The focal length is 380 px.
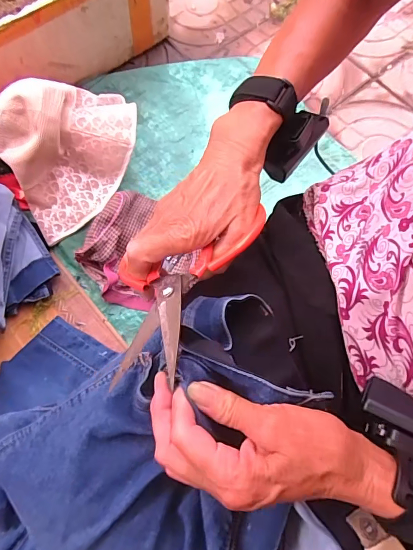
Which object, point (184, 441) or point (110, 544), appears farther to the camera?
point (110, 544)

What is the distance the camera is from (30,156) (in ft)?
2.126

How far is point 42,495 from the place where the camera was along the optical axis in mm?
276

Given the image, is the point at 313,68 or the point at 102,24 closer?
the point at 313,68

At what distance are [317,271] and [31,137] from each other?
1.844 ft

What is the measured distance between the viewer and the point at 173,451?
247 millimetres

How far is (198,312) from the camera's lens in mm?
312

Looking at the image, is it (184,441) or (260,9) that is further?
(260,9)

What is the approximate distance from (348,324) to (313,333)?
29mm

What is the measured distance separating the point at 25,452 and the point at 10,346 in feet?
1.483

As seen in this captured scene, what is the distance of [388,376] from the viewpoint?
0.321 metres

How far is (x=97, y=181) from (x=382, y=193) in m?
0.540

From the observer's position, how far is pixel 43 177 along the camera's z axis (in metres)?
0.683

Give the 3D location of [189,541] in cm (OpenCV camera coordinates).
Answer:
(-1.3, 19.0, 28.0)

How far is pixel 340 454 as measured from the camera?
0.229 meters

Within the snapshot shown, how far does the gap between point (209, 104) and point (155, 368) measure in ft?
2.237

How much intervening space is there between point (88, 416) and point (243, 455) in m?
0.116

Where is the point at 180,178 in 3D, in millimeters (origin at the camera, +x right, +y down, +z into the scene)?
(-58, -207, 793)

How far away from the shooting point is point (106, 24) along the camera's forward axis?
30.18 inches

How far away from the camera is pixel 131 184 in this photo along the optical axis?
771 mm

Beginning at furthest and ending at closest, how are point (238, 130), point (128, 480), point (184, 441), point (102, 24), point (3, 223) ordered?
1. point (102, 24)
2. point (3, 223)
3. point (238, 130)
4. point (128, 480)
5. point (184, 441)

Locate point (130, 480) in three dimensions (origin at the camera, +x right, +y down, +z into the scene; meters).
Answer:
(-0.055, 0.146, 0.276)

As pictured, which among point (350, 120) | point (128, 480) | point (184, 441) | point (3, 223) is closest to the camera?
point (184, 441)
